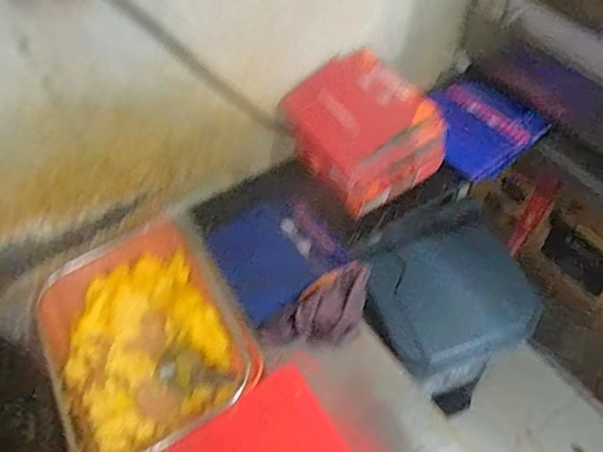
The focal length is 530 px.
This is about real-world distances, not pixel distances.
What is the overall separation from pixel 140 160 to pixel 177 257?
141mm

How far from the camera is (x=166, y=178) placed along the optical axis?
29.93 inches

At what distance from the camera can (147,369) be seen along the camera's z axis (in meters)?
0.678

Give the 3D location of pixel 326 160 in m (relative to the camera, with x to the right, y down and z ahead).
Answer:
(0.038, -0.098, 0.781)

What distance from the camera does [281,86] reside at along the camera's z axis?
777 mm

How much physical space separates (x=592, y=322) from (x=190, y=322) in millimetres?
984

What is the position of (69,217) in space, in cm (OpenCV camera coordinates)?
(-30.5, -1.2, 71.0)

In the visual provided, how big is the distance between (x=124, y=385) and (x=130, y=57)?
0.393m

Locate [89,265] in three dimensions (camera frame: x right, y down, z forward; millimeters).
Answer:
(-285, 53, 729)

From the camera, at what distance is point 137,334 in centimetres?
70.0

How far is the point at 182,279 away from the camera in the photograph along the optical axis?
72.7 centimetres

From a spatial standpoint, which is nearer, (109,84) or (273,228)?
(109,84)

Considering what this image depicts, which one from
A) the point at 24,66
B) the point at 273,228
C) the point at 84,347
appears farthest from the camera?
the point at 273,228

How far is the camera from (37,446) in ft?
1.926

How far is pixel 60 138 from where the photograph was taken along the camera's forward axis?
0.637m

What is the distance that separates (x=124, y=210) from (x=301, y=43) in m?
0.342

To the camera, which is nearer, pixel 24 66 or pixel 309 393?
pixel 24 66

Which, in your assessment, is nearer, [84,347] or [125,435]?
[125,435]

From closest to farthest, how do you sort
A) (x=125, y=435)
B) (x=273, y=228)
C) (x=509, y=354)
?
(x=125, y=435) < (x=273, y=228) < (x=509, y=354)

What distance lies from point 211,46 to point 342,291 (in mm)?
348

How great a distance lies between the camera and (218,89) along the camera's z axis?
715mm

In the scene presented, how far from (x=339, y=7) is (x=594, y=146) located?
63.2 cm

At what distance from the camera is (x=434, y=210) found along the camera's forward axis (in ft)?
3.239
